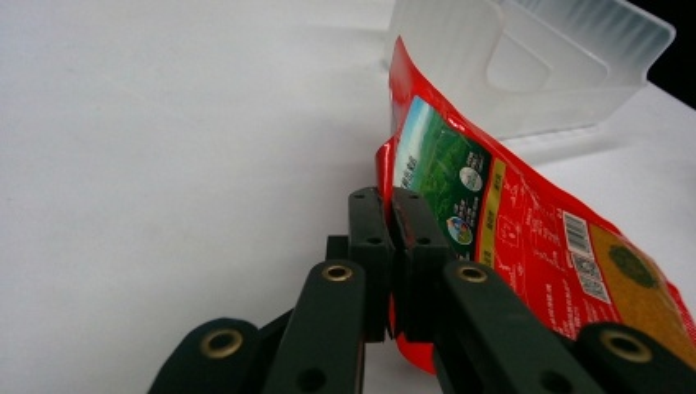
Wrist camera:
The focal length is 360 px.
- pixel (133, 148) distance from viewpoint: 182 millimetres
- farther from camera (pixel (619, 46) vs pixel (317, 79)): Pixel (619, 46)
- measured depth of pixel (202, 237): 160 millimetres
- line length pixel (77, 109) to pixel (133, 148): 42 millimetres
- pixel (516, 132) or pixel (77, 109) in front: Pixel (77, 109)
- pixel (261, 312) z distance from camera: 145 millimetres
